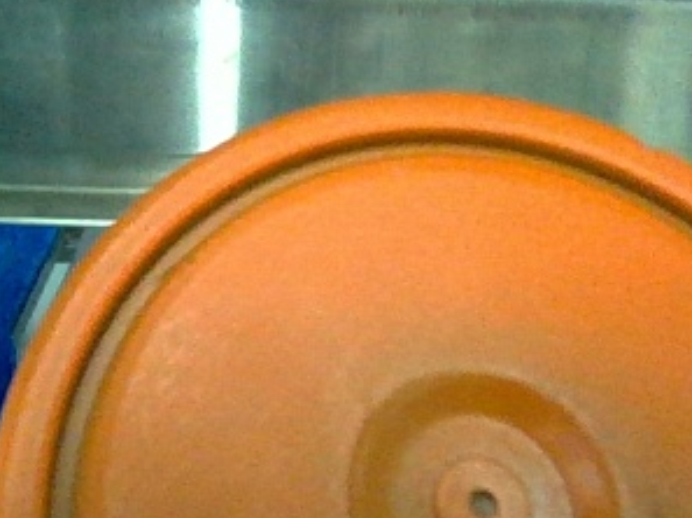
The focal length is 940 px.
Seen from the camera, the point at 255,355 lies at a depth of 0.087 m.
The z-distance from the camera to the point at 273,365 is 0.087 m.
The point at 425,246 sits 0.090 m from the camera.
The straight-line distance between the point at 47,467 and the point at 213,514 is 0.015 m.
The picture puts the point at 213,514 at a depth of 0.083 m.
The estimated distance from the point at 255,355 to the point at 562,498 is 0.029 m.
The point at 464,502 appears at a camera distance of 0.083 m.
